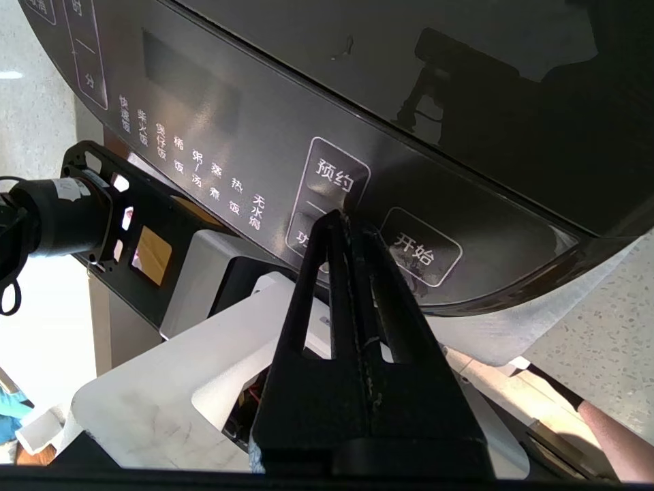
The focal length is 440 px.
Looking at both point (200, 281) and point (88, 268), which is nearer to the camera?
point (200, 281)

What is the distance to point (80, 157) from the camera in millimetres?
544

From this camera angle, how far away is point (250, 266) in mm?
453

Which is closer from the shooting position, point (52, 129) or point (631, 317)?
point (631, 317)

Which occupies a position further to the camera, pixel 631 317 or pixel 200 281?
pixel 200 281

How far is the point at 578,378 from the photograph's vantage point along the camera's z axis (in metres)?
0.338

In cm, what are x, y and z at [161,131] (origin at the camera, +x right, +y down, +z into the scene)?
(-6.3, -4.3, 16.3)

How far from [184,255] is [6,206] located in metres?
0.178

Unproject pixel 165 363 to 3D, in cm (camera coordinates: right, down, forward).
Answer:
(-10.2, 7.5, 27.3)

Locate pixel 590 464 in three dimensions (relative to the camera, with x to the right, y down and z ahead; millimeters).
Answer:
(207, 172, 355)

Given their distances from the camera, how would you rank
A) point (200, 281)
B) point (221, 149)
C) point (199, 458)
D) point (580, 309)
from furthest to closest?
point (200, 281) → point (580, 309) → point (199, 458) → point (221, 149)

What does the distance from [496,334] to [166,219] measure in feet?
1.176

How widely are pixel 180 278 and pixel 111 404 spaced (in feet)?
0.903

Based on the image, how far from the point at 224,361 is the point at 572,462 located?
0.284 m

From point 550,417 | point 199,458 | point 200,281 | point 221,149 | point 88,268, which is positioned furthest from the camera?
point 88,268

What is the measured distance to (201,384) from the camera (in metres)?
0.272

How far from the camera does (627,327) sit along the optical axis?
302 mm

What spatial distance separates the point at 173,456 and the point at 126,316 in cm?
62.6

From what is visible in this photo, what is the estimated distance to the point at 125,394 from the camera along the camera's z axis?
241mm

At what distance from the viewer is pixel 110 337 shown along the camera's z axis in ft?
2.722

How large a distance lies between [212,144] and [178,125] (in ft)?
0.057

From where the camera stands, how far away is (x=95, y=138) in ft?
1.893

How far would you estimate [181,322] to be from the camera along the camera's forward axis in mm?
505
